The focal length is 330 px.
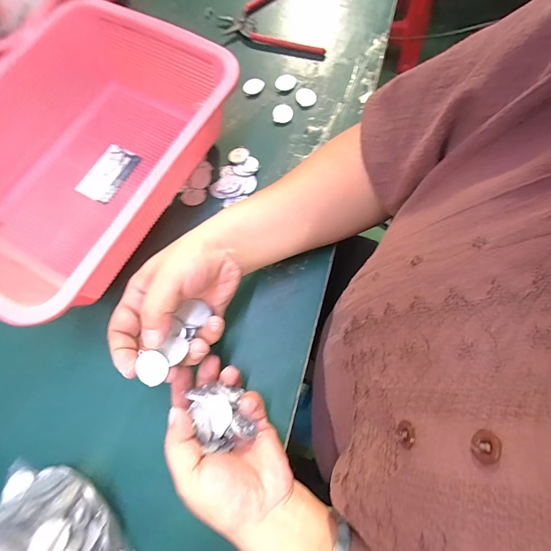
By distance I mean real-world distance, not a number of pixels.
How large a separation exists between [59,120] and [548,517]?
536 mm

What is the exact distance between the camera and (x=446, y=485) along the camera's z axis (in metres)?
0.146

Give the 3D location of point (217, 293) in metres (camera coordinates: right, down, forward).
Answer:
(-0.048, 0.015, 0.273)

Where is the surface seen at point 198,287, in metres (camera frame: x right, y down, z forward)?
(-0.057, 0.009, 0.245)

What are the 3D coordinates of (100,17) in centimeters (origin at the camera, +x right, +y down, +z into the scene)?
(-18.1, -26.7, 34.5)

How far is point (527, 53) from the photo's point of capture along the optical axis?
0.168 meters

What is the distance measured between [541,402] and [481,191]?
105 mm

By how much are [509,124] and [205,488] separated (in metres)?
0.279

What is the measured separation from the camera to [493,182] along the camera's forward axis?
0.174 metres

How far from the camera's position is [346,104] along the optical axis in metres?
0.404

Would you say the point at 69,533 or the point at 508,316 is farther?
the point at 69,533

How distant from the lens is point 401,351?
18.6cm

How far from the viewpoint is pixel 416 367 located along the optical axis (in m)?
0.176

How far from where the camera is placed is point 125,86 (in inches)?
15.56

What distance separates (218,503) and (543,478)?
178mm

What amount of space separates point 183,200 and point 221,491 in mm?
277

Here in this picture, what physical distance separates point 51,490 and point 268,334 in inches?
7.94

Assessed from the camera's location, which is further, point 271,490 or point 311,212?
point 311,212

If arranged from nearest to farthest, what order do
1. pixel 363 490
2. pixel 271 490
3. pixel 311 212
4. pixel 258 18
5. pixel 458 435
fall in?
pixel 458 435 < pixel 363 490 < pixel 271 490 < pixel 311 212 < pixel 258 18

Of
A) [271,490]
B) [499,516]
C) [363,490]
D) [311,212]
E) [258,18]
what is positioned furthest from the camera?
[258,18]

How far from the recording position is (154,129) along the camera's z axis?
0.390 metres

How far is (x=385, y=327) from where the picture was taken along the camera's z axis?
0.200m

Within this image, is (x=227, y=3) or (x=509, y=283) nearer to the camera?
(x=509, y=283)
